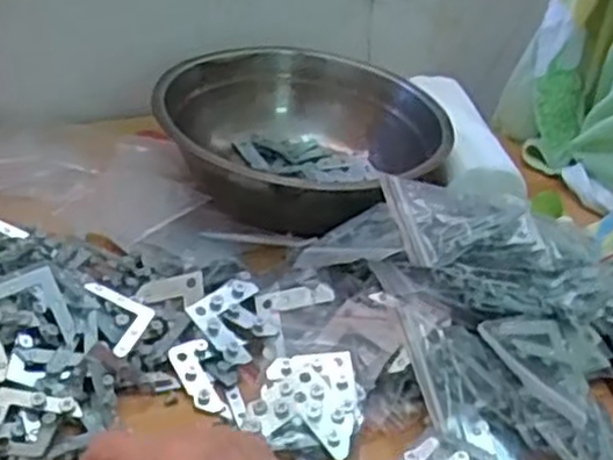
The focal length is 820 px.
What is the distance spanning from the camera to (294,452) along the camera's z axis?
1.357ft

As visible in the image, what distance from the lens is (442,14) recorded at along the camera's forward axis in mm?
793

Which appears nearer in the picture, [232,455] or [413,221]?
[232,455]

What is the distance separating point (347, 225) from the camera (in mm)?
505

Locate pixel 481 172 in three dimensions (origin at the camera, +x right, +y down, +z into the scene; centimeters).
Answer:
(12.8, -4.2, 60.5)

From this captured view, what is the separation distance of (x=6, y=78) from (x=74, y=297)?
254mm

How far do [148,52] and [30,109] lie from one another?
0.365 ft

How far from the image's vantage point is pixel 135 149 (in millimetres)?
639

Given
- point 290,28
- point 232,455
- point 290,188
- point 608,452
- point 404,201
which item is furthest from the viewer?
point 290,28

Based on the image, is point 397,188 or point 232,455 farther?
point 397,188

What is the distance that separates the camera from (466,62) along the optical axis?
0.827 m

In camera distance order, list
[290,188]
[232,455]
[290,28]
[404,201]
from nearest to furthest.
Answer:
[232,455], [404,201], [290,188], [290,28]

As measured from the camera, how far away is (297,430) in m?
0.417

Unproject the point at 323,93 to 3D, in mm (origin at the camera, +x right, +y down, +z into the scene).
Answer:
(14, -115, 692)

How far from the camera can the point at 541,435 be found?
1.410ft

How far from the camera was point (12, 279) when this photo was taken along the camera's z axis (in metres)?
0.426

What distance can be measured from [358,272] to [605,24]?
0.333 meters

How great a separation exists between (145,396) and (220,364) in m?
0.045

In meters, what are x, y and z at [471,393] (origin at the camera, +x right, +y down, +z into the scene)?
(0.084, 0.083, 0.418)

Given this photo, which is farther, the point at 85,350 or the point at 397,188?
the point at 397,188

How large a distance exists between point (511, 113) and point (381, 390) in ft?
1.247

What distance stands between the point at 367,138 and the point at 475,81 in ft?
0.730

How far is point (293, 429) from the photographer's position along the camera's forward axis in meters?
0.418
